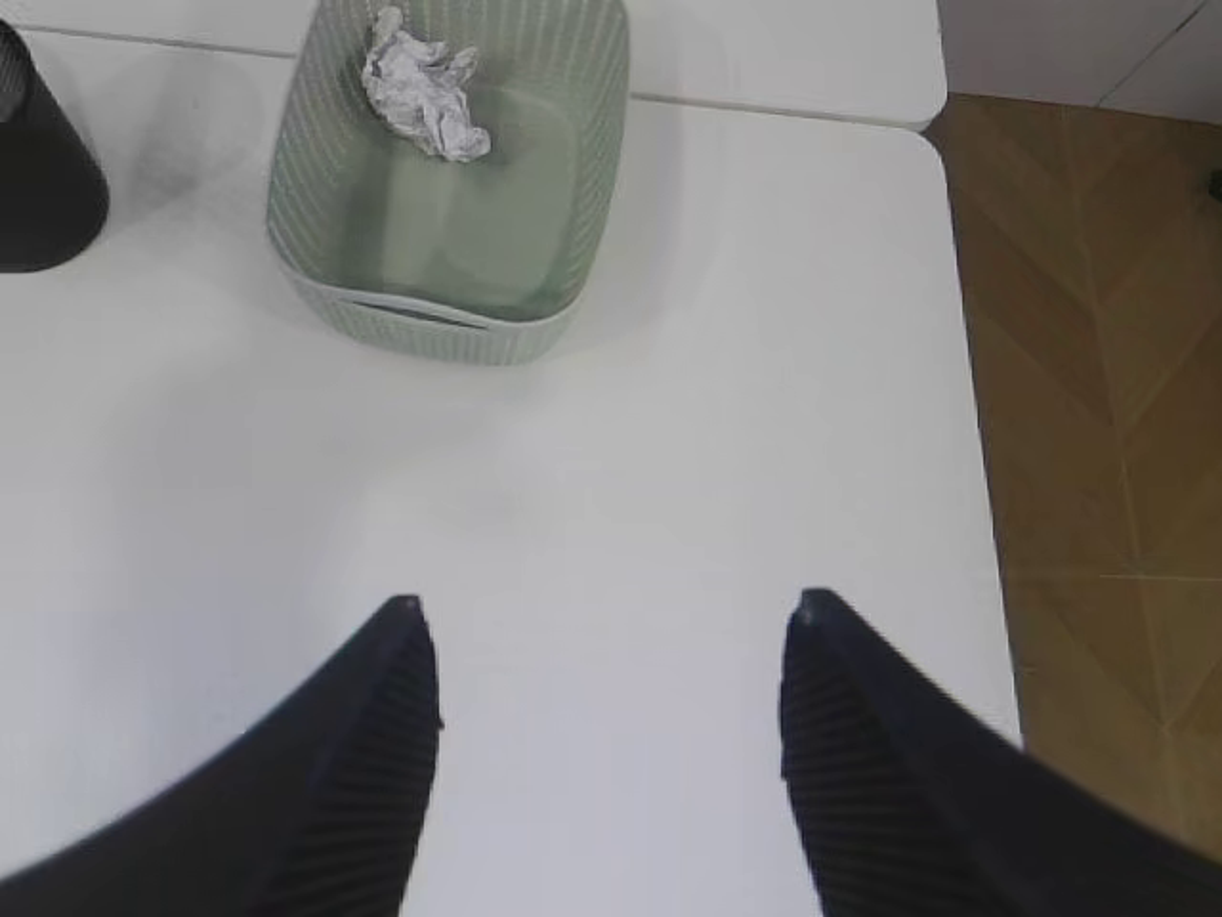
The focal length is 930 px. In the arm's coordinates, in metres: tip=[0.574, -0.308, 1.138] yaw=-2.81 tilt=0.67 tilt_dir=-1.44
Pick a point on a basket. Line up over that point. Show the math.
Basket: pixel (461, 191)
Spot straight below the gripper: (486, 632)
Error right in the image ≈ -0.017 m
Error up in the image ≈ 0.245 m
Image right, in the arm's axes = (cos(yaw), sin(yaw)) = (cos(-2.81), sin(-2.81)) = (-0.946, -0.326)
Image up, in the arm's axes = (-sin(yaw), cos(yaw)) = (0.326, -0.946)
Move = error right × image right + error up × image up = -0.017 × (-0.946, -0.326) + 0.245 × (0.326, -0.946) = (0.096, -0.226) m
Goal = tip + move = (0.574, -0.308) + (0.096, -0.226) = (0.670, -0.534) m
Distance to move = √(0.096² + (-0.226)²) = 0.246 m
Lined up before the move (within 0.02 m)? 0.246 ≥ 0.02, so no
